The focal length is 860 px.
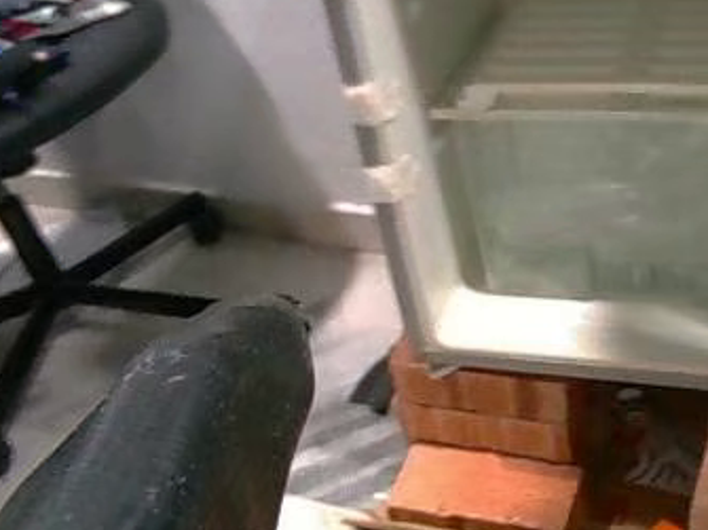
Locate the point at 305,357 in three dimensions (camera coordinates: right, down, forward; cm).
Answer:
(-0.6, 1.1, 10.4)

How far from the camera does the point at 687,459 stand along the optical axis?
940 millimetres

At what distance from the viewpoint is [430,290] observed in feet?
2.843

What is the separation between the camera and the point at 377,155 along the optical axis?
2.523 feet

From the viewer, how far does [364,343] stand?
4.143ft

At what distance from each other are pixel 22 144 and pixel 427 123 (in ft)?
1.716

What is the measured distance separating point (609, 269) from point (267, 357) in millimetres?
809

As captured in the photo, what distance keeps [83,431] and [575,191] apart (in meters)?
0.783

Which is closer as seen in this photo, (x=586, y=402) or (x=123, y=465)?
(x=123, y=465)

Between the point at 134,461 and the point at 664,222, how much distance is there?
798mm

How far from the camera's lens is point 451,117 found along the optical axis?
31.91 inches

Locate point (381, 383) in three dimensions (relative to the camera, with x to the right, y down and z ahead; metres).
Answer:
(0.039, 0.163, 1.177)

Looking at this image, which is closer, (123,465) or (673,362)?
(123,465)

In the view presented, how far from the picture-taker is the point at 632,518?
904 millimetres

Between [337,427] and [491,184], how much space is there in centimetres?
44.9

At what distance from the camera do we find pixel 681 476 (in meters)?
0.924

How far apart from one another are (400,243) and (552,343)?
0.607 feet

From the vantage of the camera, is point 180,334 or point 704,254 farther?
point 704,254

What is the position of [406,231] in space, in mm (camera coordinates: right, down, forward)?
(51, -32, 815)

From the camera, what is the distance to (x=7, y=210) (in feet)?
4.437

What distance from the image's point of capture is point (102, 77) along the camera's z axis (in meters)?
1.130
